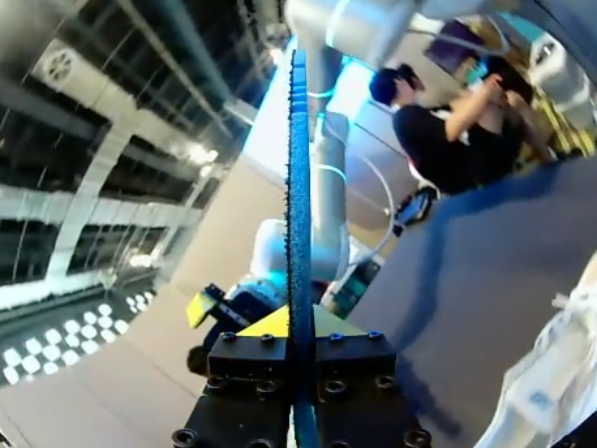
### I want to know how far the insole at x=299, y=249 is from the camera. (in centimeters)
9.1 cm

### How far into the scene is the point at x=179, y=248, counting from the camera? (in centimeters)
705.6 cm

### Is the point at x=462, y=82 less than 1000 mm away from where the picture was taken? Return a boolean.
False

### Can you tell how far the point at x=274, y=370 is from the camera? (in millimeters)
73 mm

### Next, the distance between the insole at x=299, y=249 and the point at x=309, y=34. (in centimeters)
40.7 cm

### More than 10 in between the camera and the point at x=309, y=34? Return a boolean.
True

